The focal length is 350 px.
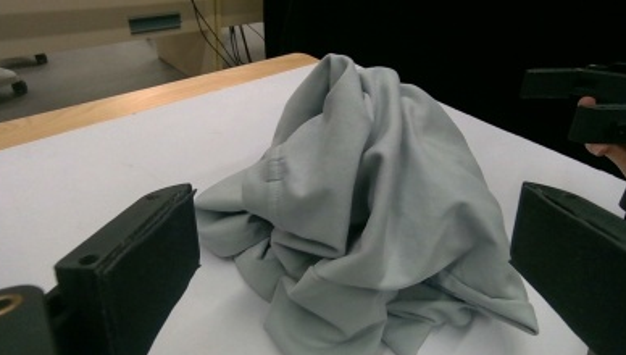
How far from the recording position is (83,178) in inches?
13.23

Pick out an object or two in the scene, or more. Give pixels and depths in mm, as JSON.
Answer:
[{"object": "cloth", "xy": [371, 218], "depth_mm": 198}]

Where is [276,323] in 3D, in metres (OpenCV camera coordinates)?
(-0.025, 0.099, 0.238)

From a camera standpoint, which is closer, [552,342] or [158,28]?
[552,342]

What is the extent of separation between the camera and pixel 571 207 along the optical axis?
7.6cm

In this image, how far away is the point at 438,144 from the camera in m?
0.248

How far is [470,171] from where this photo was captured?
23.9cm

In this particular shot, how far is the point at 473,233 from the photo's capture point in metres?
0.210

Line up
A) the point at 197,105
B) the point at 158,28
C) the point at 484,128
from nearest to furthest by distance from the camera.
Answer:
the point at 197,105 → the point at 484,128 → the point at 158,28

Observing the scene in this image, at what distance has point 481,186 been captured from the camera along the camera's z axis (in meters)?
0.226

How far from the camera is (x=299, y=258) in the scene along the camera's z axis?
0.242 meters

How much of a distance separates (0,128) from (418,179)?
0.476 m

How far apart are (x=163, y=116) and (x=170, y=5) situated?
3.800 ft

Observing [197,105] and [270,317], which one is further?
[197,105]

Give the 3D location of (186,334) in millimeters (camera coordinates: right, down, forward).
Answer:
(-84, 104, 232)

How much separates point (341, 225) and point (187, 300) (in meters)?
0.132

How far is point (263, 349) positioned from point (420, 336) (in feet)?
0.359

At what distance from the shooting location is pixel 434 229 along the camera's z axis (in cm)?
20.2
